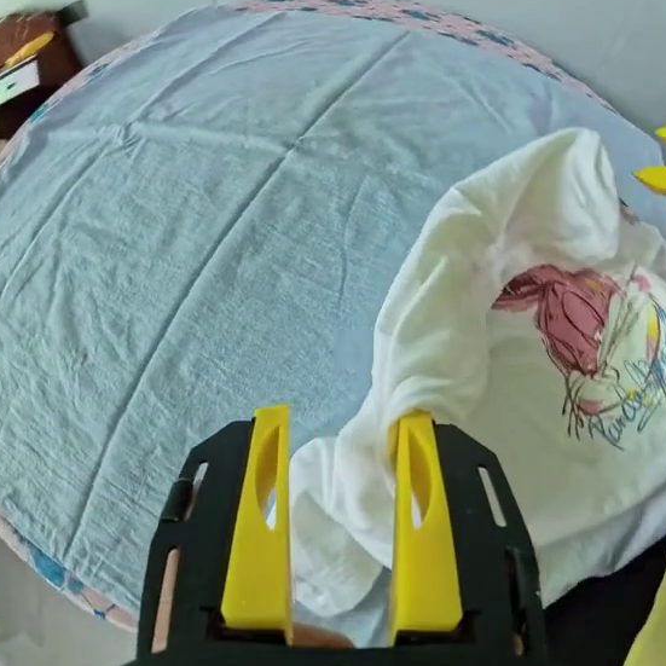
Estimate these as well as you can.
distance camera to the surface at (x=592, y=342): 34.5 cm
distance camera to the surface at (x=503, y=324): 36.0 cm
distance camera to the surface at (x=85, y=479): 29.7 cm
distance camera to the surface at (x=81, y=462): 30.5 cm
